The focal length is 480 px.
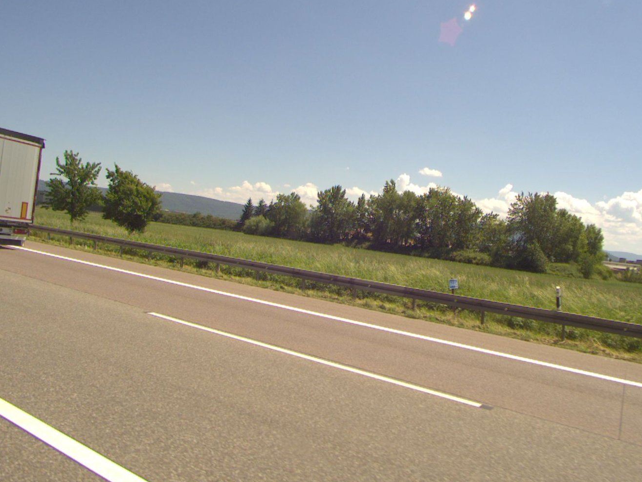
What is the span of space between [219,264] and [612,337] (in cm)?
1308

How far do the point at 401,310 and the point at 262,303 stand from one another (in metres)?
4.31

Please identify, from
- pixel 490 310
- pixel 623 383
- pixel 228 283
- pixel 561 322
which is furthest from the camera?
pixel 228 283

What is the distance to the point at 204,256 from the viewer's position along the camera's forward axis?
1833 cm

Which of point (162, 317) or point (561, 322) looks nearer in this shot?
point (162, 317)

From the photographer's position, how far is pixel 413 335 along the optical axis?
10.3 m

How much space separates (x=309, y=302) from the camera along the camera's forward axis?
1348cm

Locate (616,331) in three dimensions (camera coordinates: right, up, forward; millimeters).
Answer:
(6818, -2008, 10839)

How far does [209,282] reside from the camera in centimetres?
1538

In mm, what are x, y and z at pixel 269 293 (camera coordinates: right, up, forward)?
(-1528, -1531, 14509)

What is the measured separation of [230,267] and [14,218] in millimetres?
7669

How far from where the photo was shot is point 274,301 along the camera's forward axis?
12.7m

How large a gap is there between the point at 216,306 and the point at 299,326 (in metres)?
2.24

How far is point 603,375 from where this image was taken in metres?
8.20

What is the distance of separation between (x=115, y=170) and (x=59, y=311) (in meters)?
25.0

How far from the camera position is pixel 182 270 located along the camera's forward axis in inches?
714

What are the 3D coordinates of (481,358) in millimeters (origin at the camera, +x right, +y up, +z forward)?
(2829, -1985, 8335)

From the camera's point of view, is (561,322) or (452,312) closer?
(561,322)

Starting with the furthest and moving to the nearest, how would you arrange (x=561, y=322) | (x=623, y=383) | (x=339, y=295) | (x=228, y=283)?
(x=339, y=295) > (x=228, y=283) > (x=561, y=322) > (x=623, y=383)

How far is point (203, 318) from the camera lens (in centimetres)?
870

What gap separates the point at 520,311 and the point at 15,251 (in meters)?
16.7

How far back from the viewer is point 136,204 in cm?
3023

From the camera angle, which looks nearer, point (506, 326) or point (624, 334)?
point (624, 334)
